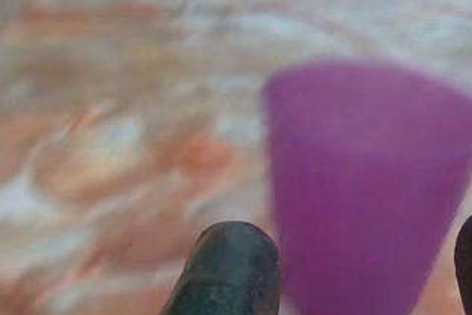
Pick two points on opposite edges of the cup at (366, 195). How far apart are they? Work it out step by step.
Actual size ≈ 6.3 cm
Endpoints: (273, 203), (466, 187)
Size in the image = √((466 − 273)² + (203 − 187)²) = 194 px
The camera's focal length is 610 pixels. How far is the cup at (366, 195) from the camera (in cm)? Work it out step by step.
Distance = focal length × actual size / size in the image = 610 × 6.3 / 194 = 19.8 cm
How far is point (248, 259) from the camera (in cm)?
8.6
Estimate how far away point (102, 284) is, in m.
0.238
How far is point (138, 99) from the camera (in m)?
0.387
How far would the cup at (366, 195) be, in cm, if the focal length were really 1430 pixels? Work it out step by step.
Distance = focal length × actual size / size in the image = 1430 × 6.3 / 194 = 46.4 cm
